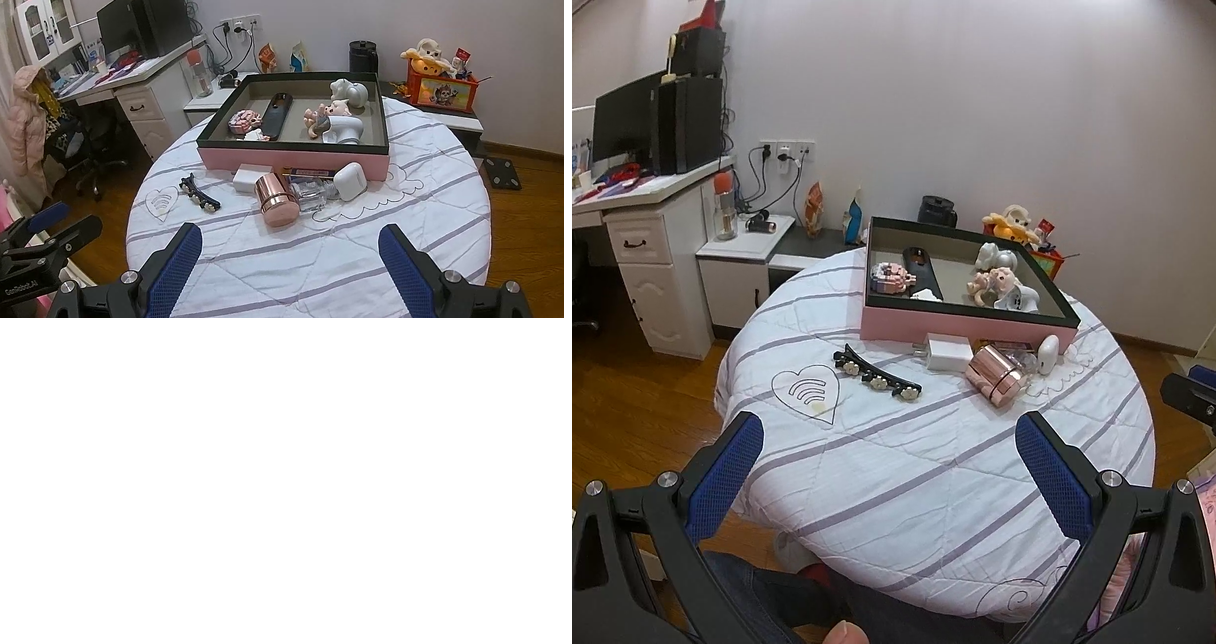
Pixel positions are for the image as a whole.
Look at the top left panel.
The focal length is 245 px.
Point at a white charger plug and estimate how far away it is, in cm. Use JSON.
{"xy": [248, 183], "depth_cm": 32.9}
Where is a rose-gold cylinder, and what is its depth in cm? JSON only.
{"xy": [277, 203], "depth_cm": 27.1}
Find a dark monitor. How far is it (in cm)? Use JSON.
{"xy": [116, 24], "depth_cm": 113.8}
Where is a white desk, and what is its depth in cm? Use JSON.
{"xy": [134, 87], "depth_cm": 96.4}
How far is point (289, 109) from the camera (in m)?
0.477
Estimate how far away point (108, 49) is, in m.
1.287
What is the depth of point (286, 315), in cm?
20.6
